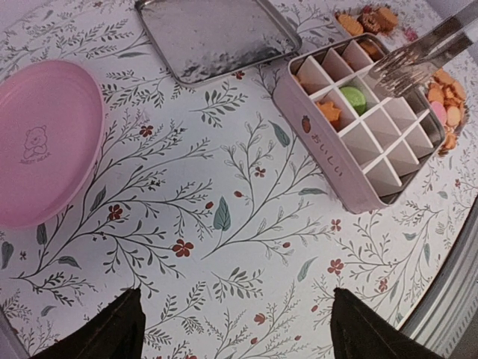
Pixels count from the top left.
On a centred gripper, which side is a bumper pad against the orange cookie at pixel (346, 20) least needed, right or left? left
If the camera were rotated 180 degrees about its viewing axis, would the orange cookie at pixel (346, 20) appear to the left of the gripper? yes
